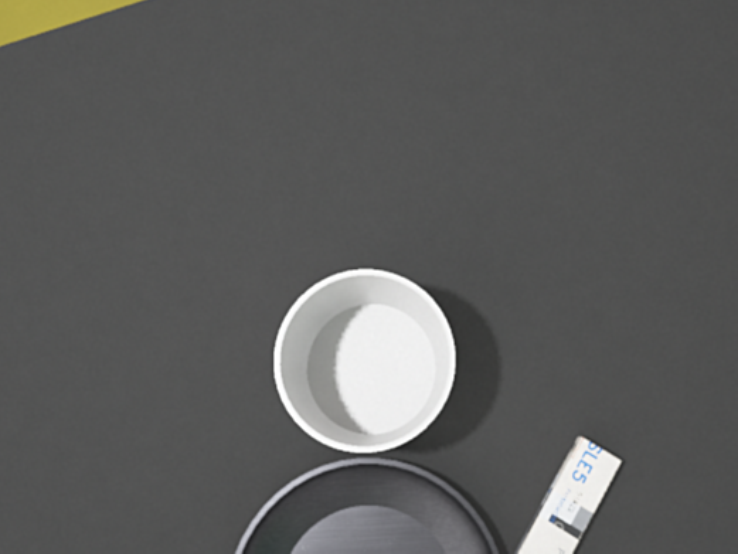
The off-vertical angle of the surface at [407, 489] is 65 deg.
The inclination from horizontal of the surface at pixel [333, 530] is 0 deg.
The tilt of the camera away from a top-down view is 10 deg.
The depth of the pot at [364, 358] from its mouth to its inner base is 8.3 cm.
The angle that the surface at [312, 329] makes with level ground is 82 deg.
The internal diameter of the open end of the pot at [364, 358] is 9.7 cm.
